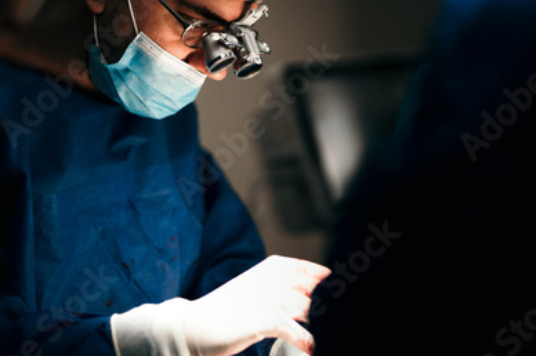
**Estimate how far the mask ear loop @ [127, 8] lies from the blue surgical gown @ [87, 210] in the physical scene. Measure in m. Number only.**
0.219

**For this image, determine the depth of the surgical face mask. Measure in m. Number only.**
0.806

